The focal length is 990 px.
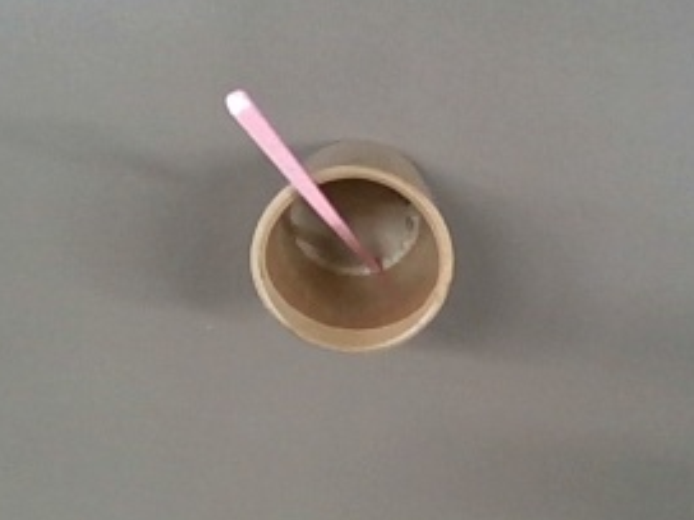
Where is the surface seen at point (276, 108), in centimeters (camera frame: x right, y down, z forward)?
(-3.7, -8.0, 52.3)

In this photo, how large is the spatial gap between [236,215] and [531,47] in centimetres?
18.0

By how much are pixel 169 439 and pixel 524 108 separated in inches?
10.64

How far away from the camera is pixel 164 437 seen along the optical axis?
564 millimetres

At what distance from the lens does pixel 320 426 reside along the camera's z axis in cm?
56.0

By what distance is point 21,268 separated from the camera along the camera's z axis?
0.546 meters

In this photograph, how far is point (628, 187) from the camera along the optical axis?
1.727 ft

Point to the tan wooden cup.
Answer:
[350, 258]

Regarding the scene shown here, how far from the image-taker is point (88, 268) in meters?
0.544

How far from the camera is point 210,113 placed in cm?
52.5

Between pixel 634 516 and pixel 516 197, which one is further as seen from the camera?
pixel 634 516

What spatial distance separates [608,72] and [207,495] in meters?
0.324

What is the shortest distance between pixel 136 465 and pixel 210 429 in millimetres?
49

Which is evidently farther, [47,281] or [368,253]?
[47,281]

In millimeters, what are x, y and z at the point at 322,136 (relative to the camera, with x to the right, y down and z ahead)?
(-13, -66, 525)

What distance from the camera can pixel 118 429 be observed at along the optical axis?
564 mm

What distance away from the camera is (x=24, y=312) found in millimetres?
551

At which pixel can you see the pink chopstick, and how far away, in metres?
(297, 177), 0.384 metres

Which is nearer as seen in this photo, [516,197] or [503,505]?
[516,197]
